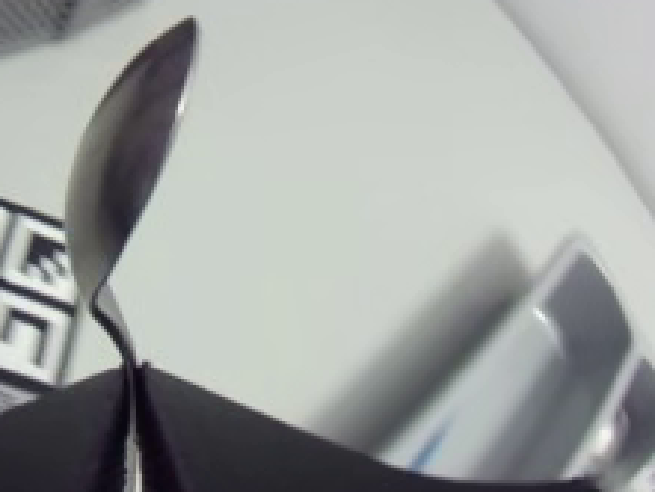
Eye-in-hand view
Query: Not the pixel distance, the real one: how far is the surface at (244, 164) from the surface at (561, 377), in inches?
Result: 10.3in
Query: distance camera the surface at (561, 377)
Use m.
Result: 0.441m
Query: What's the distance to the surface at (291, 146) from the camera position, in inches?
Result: 15.2in
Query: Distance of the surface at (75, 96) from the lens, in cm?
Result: 31.0cm
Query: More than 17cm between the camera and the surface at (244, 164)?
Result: yep
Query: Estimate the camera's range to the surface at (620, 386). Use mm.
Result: 389mm
